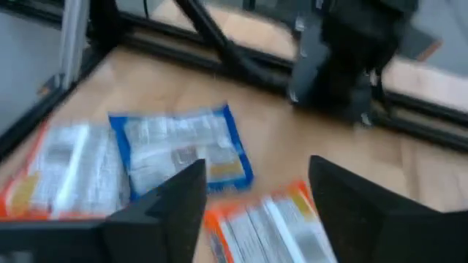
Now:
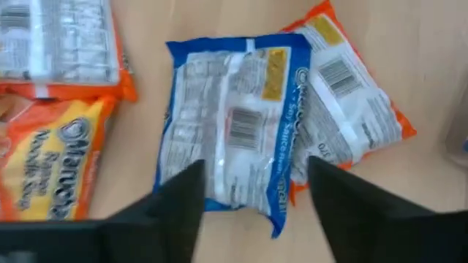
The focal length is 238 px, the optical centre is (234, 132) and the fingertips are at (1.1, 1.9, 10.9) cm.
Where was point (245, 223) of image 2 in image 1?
out of view
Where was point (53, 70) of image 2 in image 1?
[75, 206]
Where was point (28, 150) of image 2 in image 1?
out of view
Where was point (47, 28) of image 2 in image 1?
[82, 168]
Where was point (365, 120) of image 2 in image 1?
out of view
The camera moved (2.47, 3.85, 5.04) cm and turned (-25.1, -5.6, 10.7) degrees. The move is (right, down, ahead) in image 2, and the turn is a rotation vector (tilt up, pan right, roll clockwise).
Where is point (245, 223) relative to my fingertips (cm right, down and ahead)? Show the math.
In image 1: out of view, so can't triangulate
Depth by eye: about 20.1 cm
Right of the camera = (x - centre x) * depth / focal length = (245 - 234) * 20.1 / 238 = 0.9 cm
Down from the camera = (y - centre y) * depth / focal length = (223 - 132) * 20.1 / 238 = 7.7 cm
Offset = (right, down, depth) - fingertips = (0.9, 7.7, 20.1) - (1.1, 1.9, 10.9) = (-0.2, 5.8, 9.2) cm
Between the fingers? no
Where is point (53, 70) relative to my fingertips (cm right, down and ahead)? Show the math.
In image 1: (75, 206)
Lens distortion: small
Without the rotation = (75, 206) rotated by (25.1, 5.6, -10.7) degrees = (120, 122)
Disparity in x = 120 - 53 = 67 px
Pixels from centre = 120 - 234 = -114 px
Depth = (focal length * move right - pixels from centre * move ahead) / disparity = (238 * 2.47 - (-114) * 5.04) / 67 = (587.86 - (-574.56)) / 67 = 1162.42 / 67 = 17.3 cm
Right of the camera: about -13.3 cm
Down from the camera: about -4.6 cm
Offset = (right, down, depth) - fingertips = (-13.3, -4.6, 17.3) - (1.1, 1.9, 10.9) = (-14.4, -6.5, 6.4) cm
Between the fingers? no
